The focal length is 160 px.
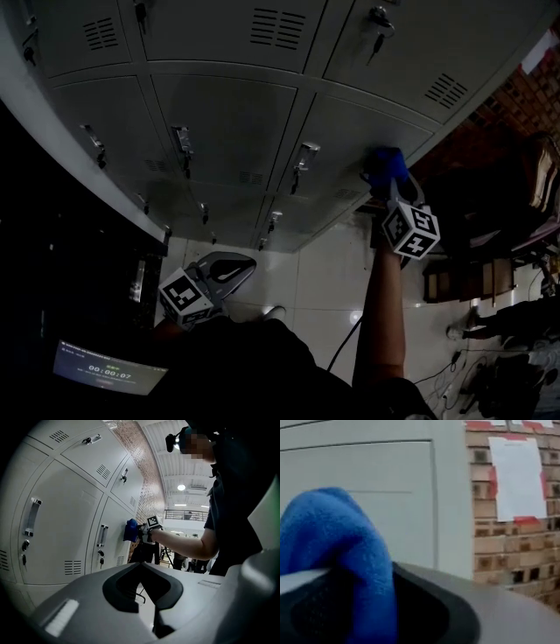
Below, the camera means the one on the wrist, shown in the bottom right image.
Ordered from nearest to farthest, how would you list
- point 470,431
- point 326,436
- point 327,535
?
point 327,535, point 326,436, point 470,431

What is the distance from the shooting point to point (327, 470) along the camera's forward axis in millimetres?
129

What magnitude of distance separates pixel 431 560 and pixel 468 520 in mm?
45

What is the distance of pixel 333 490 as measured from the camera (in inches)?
3.68

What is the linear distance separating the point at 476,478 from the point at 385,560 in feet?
1.786

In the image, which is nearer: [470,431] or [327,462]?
[327,462]

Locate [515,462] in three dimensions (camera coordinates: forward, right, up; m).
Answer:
(0.557, 0.362, 0.226)

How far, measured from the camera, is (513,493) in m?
0.570

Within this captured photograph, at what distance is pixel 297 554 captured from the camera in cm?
8.0

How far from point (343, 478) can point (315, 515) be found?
0.215 ft

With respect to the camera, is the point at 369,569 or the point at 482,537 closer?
the point at 369,569

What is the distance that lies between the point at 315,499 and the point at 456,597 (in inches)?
3.61

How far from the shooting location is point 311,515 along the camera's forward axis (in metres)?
0.080

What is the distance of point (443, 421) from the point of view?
0.425 feet

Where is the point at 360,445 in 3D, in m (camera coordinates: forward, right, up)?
(0.128, -0.052, 0.078)

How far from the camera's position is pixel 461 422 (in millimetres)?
131

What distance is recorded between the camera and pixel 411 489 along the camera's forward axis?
5.37 inches

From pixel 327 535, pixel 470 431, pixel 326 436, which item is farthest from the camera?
pixel 470 431

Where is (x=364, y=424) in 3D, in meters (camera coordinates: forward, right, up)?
(0.125, -0.049, 0.100)

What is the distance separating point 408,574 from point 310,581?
0.166 feet

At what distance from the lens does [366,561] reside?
0.284 feet

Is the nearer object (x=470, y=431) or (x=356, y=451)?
(x=356, y=451)
